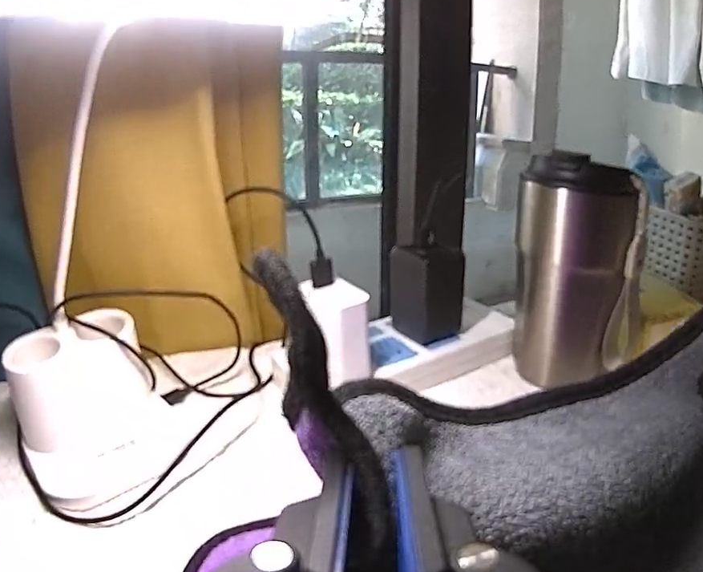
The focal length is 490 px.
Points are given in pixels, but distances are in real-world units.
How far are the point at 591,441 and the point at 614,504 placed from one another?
28 mm

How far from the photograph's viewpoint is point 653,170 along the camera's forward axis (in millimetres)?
426

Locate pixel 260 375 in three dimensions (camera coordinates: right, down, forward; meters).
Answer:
(-0.066, 0.063, 0.347)

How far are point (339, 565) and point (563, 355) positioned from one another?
0.973 feet

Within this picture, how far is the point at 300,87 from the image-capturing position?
1957 mm

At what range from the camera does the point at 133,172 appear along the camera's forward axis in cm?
26.7

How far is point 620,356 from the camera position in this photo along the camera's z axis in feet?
1.048

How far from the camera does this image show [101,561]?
7.46 inches

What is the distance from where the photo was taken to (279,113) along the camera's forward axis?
12.49 inches

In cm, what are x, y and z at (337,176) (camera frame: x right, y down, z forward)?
(-6.8, -51.0, 224.5)

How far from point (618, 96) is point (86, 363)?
2.576 meters

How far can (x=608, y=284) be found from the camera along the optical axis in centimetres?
29.8

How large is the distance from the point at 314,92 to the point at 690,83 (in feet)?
4.885

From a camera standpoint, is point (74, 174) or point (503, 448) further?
point (74, 174)

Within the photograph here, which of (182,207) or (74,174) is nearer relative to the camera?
(74,174)

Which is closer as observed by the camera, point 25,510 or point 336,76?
point 25,510

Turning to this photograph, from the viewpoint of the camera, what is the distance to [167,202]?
0.929 ft

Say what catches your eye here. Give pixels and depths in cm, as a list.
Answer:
- dark grey towel (598,472): 12.6 cm
- lit white desk lamp (116,400): 26.9 cm
